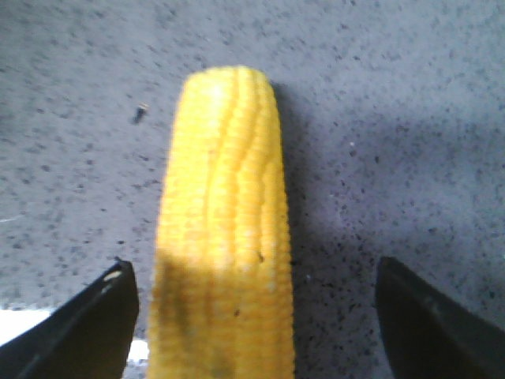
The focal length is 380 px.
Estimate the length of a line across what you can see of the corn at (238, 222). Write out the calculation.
True span ≈ 4.5 cm
Endpoints: (158, 222), (286, 222)
Span in pixels = 286 − 158 = 128 px
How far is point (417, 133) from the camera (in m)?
0.19
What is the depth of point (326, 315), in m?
0.17
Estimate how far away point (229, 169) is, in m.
0.13
